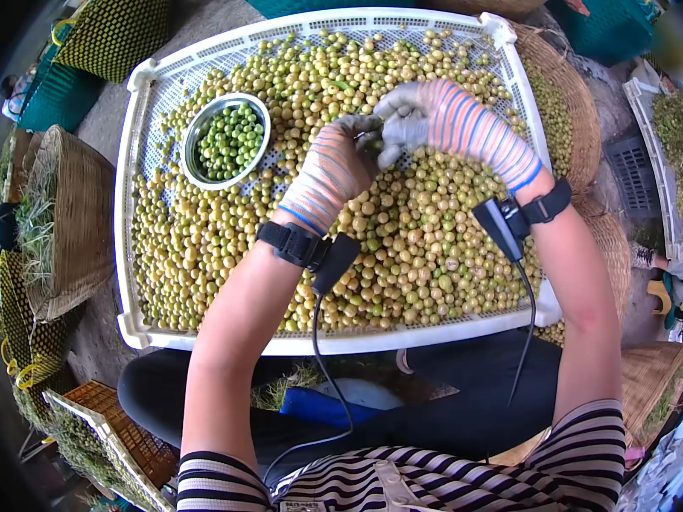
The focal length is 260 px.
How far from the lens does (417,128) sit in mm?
220

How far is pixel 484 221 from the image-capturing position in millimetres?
232

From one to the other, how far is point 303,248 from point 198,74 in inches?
18.60

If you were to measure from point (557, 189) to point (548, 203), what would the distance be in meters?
0.018

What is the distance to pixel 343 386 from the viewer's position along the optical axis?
0.522m

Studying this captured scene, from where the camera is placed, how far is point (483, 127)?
0.181 m

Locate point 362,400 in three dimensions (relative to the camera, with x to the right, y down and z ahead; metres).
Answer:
(0.042, 0.317, 0.513)

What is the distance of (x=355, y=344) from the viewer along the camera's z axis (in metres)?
0.356

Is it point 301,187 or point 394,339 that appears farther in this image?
point 394,339

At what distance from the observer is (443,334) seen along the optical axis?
1.151ft

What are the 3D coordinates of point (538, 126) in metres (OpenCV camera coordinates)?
(0.338, -0.226, 0.320)

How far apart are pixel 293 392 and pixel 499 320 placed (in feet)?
1.411

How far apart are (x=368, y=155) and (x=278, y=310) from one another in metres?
0.209

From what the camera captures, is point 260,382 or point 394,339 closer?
point 394,339

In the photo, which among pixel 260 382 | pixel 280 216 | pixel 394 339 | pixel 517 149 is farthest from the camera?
pixel 260 382

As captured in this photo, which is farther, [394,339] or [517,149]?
[394,339]

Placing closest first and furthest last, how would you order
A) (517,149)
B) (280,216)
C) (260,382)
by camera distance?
(517,149) < (280,216) < (260,382)

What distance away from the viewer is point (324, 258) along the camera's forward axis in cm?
27.4

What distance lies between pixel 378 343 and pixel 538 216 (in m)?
0.260

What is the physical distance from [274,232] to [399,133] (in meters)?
0.157

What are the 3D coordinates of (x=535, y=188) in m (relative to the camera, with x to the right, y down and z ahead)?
(0.173, -0.060, 0.183)

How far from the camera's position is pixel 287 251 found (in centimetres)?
24.5

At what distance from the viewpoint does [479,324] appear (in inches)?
13.96
